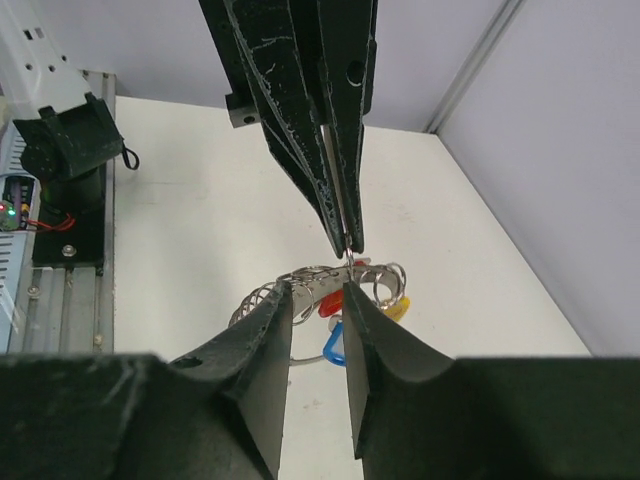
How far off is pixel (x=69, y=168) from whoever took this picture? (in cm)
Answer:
39.1 cm
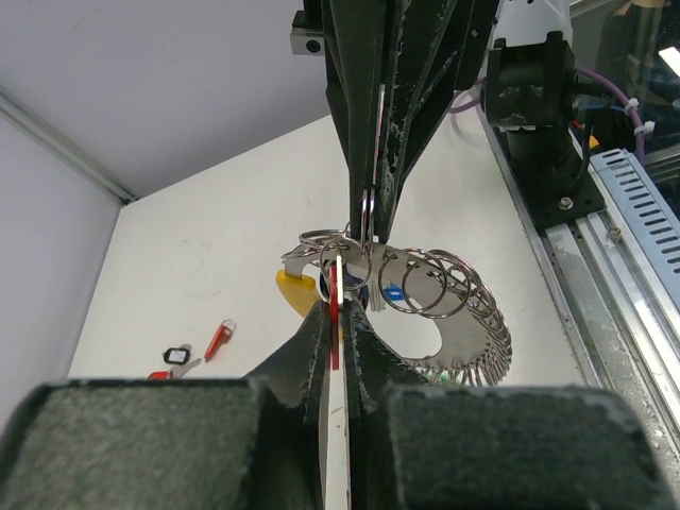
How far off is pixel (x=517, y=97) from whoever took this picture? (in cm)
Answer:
38.1 cm
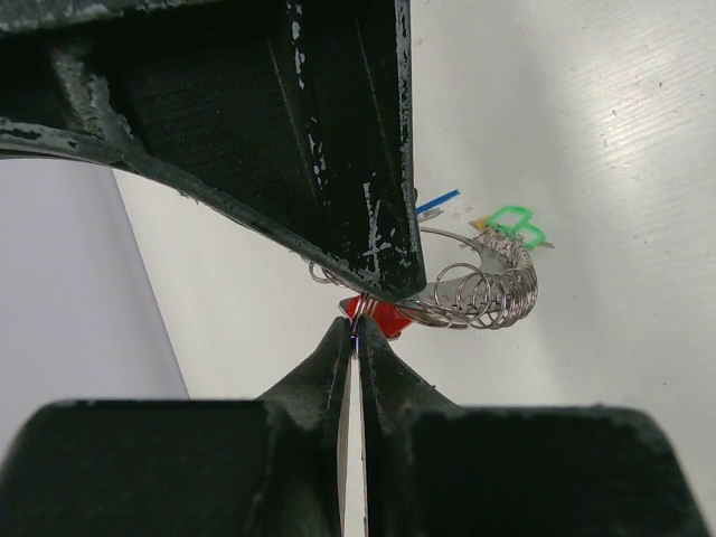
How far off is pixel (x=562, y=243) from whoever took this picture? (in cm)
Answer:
33.4 cm
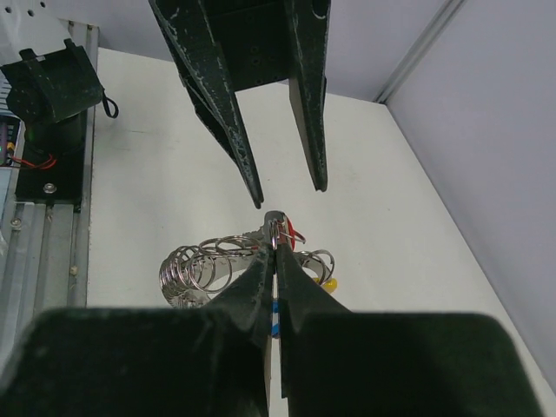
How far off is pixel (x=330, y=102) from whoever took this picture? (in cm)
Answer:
82.1 cm
